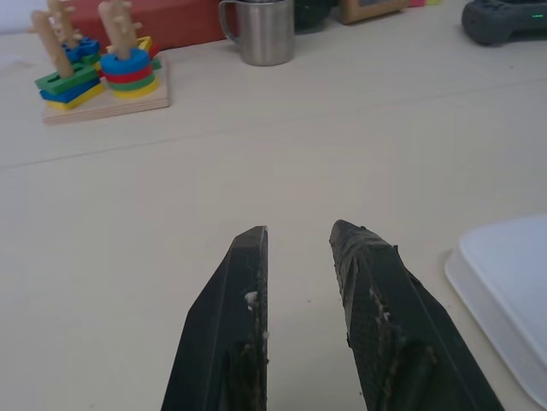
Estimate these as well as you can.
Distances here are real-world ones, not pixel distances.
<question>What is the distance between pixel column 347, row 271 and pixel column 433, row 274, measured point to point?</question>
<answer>Around 5.1 in.</answer>
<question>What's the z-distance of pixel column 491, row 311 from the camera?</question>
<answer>Around 6.8 in.</answer>
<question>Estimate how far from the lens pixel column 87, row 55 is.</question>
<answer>Around 14.2 in.</answer>
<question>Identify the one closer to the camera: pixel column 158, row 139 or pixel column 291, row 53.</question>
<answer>Pixel column 158, row 139.</answer>
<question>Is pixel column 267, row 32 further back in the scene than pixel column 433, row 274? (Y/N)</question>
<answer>Y.</answer>
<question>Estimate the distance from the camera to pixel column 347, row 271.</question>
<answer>Around 3.3 in.</answer>
